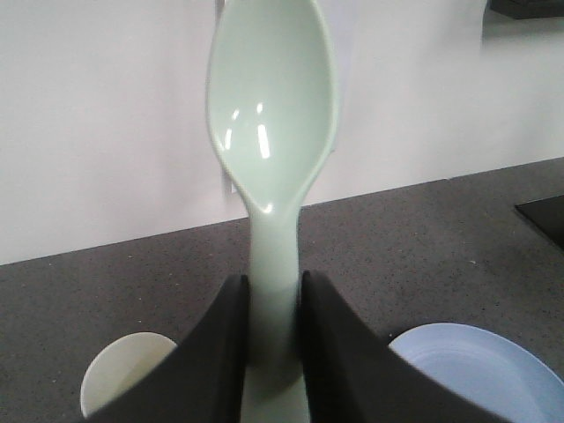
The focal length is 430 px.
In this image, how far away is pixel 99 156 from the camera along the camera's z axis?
57.0 centimetres

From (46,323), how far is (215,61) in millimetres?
540

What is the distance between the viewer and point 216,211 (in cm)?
68.8

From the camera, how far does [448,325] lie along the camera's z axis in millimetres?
525

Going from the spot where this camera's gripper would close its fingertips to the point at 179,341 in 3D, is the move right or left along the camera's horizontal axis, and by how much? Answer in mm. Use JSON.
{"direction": "left", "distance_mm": 119}

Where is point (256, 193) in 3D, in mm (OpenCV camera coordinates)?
(-6, 0, 117)

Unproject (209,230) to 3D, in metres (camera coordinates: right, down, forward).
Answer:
(-0.106, 0.060, 0.688)

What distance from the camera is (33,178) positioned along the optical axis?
0.56 metres

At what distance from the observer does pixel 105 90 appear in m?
0.52

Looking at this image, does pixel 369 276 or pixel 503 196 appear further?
pixel 503 196

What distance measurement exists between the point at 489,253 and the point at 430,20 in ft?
1.15

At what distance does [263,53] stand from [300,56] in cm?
1.1

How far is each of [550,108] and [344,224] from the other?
42.9 centimetres

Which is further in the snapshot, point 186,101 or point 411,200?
point 411,200

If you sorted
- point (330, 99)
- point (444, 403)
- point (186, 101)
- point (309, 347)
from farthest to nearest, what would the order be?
point (186, 101) → point (330, 99) → point (309, 347) → point (444, 403)

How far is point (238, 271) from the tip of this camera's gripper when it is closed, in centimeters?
51.3

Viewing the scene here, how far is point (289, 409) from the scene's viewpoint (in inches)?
4.38

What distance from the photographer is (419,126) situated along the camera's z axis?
28.19 inches

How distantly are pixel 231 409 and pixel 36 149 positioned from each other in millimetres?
560

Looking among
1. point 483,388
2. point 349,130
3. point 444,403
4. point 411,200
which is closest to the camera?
point 444,403

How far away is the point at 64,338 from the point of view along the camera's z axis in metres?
0.53

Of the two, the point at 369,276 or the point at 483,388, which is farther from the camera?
the point at 369,276

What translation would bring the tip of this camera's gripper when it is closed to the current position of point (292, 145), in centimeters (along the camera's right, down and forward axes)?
(0.4, -4.3, 0.3)

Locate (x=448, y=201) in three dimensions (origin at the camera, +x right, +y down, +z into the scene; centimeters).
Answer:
(29.5, 1.5, 75.5)

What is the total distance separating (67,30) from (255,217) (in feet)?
1.50

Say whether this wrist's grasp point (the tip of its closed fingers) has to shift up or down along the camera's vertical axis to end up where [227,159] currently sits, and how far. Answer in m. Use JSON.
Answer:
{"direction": "up", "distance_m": 0.039}

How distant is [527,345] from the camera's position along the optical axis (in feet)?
1.76
